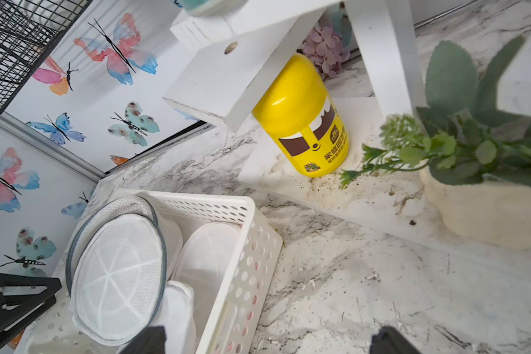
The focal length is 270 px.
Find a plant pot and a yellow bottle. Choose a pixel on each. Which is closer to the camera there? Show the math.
Plant pot: pixel (496, 213), depth: about 16.5 cm
Yellow bottle: pixel (295, 112), depth: about 24.2 cm
Depths: 16.5 < 24.2
Answer: plant pot
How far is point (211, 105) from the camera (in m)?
0.236
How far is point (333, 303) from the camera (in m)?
0.259
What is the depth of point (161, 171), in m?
0.596
